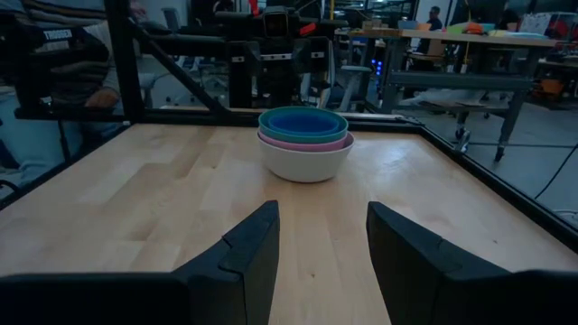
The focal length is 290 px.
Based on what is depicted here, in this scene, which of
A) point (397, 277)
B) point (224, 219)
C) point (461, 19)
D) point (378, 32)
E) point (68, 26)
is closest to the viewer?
point (397, 277)

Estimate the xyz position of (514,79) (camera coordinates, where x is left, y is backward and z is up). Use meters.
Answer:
(-1.836, -2.386, 0.696)

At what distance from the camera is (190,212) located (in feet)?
1.29

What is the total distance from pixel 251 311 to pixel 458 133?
11.966 feet

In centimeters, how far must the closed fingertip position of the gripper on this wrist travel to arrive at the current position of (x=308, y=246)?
24.8

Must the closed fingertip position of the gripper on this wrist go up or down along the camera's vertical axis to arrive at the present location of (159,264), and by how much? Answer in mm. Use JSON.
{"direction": "down", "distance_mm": 87}

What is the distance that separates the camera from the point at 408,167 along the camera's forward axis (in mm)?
564

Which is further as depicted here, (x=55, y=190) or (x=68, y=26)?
(x=68, y=26)

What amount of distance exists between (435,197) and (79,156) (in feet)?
2.06

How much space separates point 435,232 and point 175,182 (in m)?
0.39

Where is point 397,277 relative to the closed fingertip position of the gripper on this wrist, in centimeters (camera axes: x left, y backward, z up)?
(-1.8, 3.2, -1.2)

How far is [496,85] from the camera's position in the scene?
7.867 ft

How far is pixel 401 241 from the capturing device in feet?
0.24

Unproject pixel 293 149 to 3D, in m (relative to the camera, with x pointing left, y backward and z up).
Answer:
(-0.004, -0.442, 0.022)

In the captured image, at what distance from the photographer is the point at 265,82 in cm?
70.3

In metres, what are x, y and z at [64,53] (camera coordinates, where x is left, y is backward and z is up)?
(0.574, -0.732, 0.280)

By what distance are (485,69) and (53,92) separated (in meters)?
2.93

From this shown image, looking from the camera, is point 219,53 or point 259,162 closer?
point 259,162

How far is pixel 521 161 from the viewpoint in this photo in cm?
270.8

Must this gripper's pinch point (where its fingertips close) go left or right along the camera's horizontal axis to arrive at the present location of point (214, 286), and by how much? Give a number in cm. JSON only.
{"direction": "left", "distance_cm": 2.3}

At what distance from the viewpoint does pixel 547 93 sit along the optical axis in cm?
554.6

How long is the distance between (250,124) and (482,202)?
0.52 metres

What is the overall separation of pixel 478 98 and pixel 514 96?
27.6 centimetres

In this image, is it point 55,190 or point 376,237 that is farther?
point 55,190

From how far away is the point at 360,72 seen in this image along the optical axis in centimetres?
231.5

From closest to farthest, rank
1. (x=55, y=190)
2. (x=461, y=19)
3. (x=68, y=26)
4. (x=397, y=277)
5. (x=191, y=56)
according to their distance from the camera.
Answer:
1. (x=397, y=277)
2. (x=55, y=190)
3. (x=68, y=26)
4. (x=191, y=56)
5. (x=461, y=19)

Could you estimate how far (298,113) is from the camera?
0.55 m
